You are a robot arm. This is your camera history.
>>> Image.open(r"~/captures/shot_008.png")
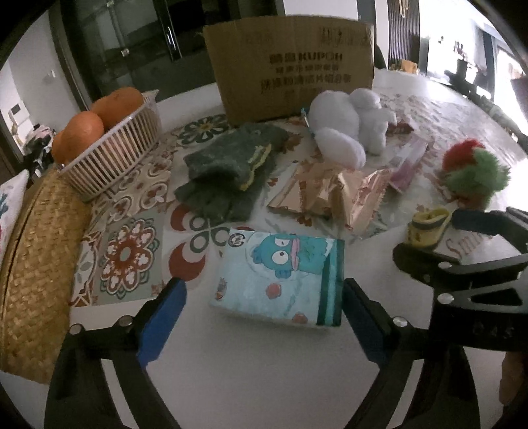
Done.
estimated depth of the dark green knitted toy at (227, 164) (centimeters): 15.4
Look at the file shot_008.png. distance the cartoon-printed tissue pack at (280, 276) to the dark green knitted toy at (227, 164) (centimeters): 9.7
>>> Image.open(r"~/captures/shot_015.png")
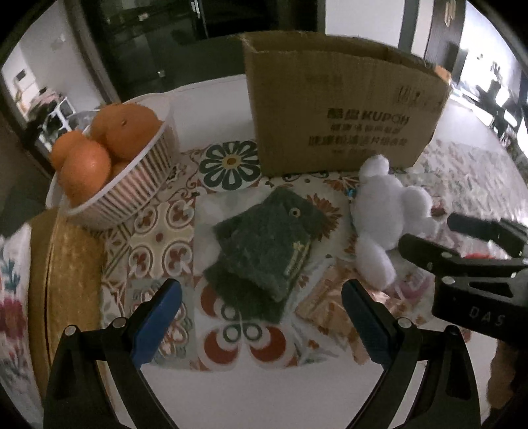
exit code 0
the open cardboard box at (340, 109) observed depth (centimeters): 15.6
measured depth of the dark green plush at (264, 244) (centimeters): 17.7
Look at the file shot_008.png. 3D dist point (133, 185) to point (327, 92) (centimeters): 26.7
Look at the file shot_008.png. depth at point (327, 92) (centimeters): 18.4
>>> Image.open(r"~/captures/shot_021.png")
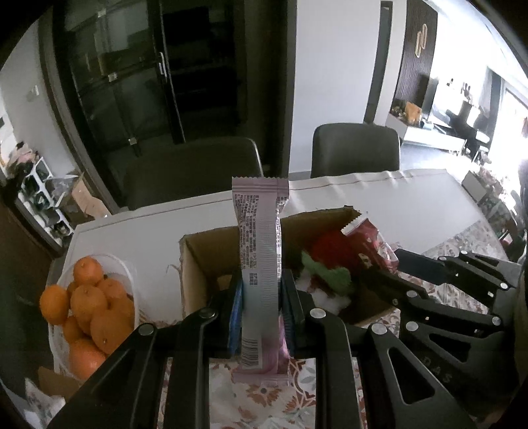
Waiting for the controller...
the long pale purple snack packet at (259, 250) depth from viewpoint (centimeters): 10.8
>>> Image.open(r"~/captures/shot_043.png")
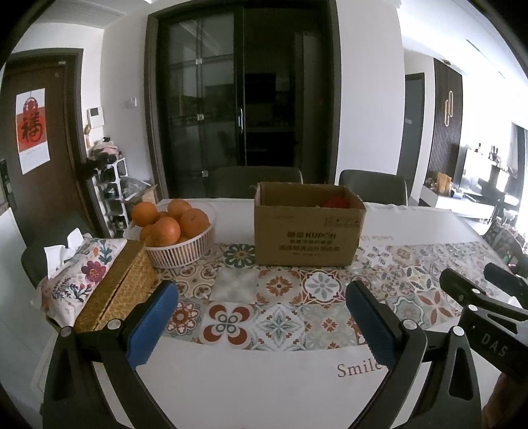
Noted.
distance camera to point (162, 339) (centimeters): 28.9
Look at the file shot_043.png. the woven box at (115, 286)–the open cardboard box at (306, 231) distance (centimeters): 37.9
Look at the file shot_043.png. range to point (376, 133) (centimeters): 131.2
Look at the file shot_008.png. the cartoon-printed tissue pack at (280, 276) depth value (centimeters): 10.4
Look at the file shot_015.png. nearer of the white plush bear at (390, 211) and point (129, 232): white plush bear at (390, 211)
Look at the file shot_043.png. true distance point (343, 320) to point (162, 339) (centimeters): 33.3
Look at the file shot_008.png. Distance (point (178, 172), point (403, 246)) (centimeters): 23.4
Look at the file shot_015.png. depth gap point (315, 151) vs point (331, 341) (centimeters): 4.8
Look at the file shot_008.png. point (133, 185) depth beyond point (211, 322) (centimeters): 10.7
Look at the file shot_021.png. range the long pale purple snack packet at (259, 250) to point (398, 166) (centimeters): 73.6
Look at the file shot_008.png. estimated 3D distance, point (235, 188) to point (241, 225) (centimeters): 3.0
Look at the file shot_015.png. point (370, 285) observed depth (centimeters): 15.9
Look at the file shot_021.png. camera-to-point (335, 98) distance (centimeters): 111.4
